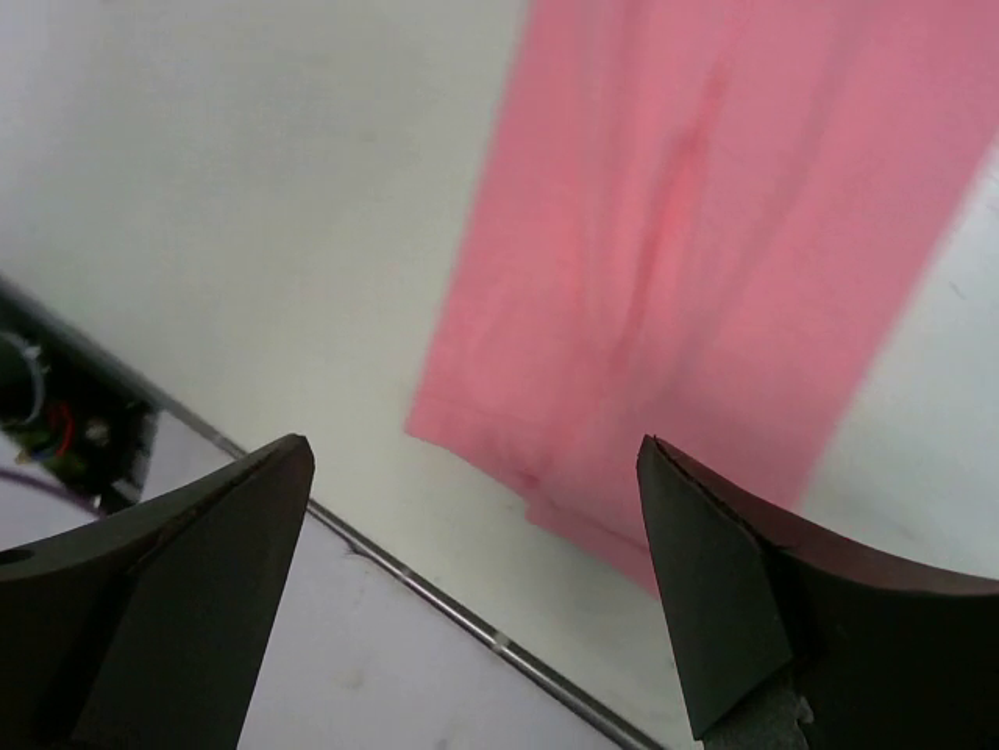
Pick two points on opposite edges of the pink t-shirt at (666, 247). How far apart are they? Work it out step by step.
Real span: about 18.2 cm
Endpoints: (479, 192), (895, 316)
Span in the image = sqrt((895 - 479)^2 + (316 - 192)^2) = 434 px
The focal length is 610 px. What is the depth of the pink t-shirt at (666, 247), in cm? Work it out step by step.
Distance = focal length * real span / span in the image = 610 * 18.2 / 434 = 25.6 cm
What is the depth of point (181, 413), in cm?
39.0
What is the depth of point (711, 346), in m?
0.260
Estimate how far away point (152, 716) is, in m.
0.083
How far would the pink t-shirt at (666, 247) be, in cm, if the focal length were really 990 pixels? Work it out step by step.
Distance = focal length * real span / span in the image = 990 * 18.2 / 434 = 41.5 cm
